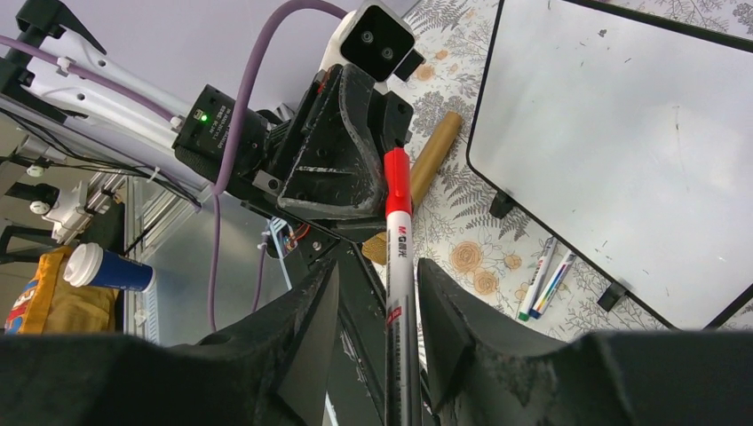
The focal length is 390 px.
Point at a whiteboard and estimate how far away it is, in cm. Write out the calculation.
Pixel: (613, 137)
Endpoints: (598, 267), (652, 27)
Span in pixels = sqrt((652 - 598)**2 + (267 - 27)**2) = 246 px
Physical span ~ 20.6 cm
Distance from the camera = focal length * physical span / span in pixels = 390 * 20.6 / 246 = 32.7 cm
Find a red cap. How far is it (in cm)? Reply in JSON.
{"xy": [396, 157], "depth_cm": 17.6}
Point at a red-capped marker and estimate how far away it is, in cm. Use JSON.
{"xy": [403, 390], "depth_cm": 10.8}
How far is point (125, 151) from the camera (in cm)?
76.5
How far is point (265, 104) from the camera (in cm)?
82.9
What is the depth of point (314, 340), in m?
0.090
